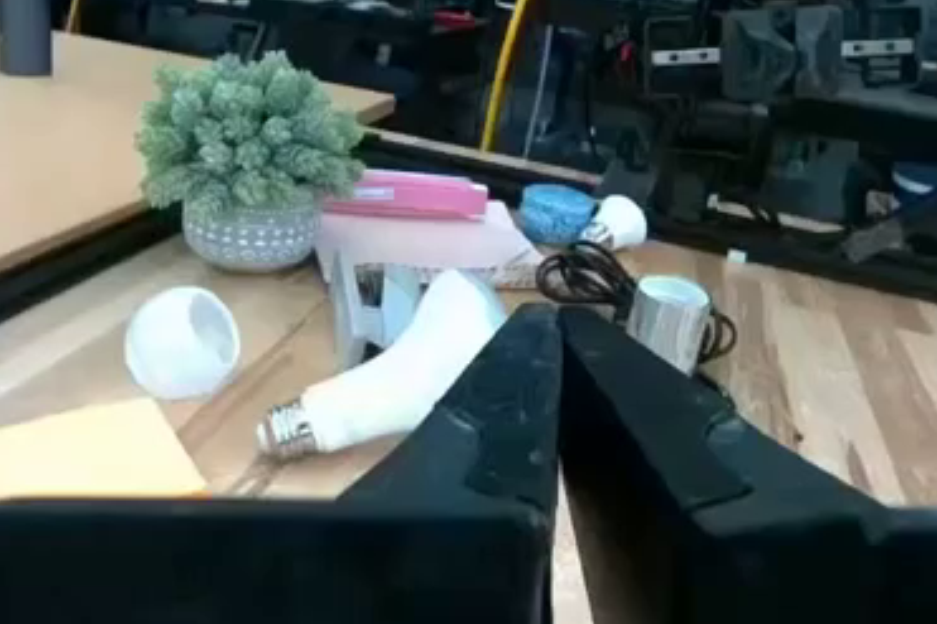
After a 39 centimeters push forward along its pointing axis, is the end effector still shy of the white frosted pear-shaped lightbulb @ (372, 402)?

No

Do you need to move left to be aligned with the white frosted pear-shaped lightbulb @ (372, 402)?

Yes

